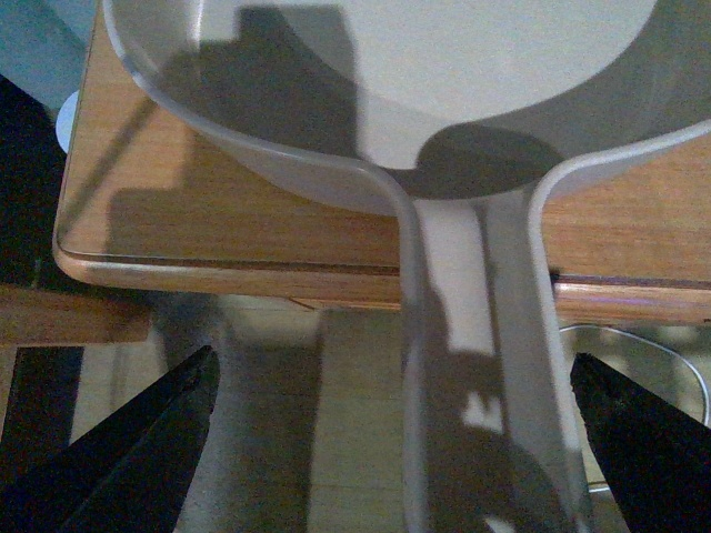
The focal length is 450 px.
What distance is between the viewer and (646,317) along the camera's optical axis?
0.575 feet

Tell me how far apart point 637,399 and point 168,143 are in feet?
0.580

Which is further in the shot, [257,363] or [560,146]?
[257,363]

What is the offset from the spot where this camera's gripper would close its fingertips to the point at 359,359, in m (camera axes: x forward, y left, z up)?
(0.557, 0.002, -0.108)

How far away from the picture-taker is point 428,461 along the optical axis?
82 mm

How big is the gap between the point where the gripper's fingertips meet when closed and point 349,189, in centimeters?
5.0

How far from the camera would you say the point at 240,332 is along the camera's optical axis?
0.675 meters

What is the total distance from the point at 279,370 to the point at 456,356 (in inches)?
23.60

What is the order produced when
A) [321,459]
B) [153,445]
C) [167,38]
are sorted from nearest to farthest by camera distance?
1. [153,445]
2. [167,38]
3. [321,459]

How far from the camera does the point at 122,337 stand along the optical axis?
2.026ft

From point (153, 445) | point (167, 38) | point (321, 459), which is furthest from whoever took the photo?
point (321, 459)

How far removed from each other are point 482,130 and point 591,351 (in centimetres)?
59.3

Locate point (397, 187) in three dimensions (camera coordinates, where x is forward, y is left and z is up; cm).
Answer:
(10.0, -0.9, 1.9)

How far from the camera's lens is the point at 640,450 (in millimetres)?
81

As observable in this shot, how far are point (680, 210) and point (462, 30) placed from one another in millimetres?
108

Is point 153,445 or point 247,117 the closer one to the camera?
point 153,445

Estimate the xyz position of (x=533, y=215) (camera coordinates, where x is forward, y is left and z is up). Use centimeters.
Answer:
(9.4, -3.8, 1.2)

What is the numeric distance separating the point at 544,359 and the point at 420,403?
2.5 cm

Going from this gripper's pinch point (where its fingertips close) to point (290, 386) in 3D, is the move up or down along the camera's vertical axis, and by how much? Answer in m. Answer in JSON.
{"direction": "down", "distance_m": 0.150}

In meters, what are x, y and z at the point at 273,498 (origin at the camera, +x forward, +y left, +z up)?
(0.642, 0.118, -0.329)

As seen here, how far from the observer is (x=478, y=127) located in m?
0.170

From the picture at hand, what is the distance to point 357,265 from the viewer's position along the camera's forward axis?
0.167 metres

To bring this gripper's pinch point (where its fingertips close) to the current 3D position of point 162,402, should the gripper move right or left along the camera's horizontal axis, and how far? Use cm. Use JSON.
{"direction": "left", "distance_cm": 4.3}

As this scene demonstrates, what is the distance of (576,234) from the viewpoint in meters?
0.164

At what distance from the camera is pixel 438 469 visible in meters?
0.085

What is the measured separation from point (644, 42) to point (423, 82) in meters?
0.086

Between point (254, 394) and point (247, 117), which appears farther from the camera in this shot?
point (254, 394)
